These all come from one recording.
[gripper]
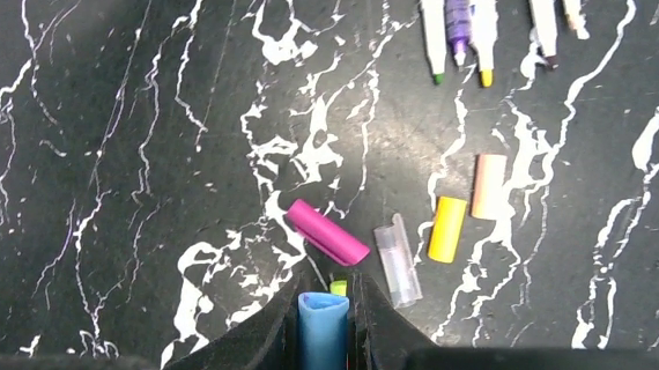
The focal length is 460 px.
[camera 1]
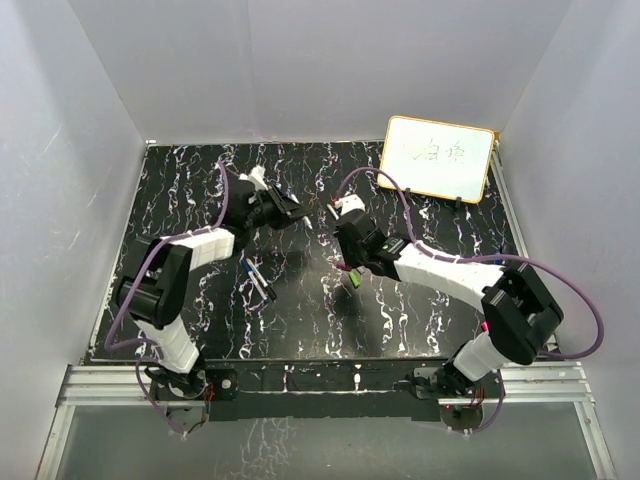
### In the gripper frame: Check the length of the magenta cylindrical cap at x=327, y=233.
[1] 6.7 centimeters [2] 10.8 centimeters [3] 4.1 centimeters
[3] 4.1 centimeters

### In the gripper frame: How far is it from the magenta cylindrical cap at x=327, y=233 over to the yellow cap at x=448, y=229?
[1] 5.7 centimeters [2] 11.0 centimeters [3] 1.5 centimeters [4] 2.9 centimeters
[1] 5.7 centimeters

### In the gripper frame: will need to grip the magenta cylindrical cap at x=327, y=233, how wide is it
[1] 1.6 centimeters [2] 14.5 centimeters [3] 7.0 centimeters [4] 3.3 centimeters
[1] 1.6 centimeters

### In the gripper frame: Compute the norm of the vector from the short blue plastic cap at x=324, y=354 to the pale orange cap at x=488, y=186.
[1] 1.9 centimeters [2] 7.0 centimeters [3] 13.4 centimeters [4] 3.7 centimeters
[3] 13.4 centimeters

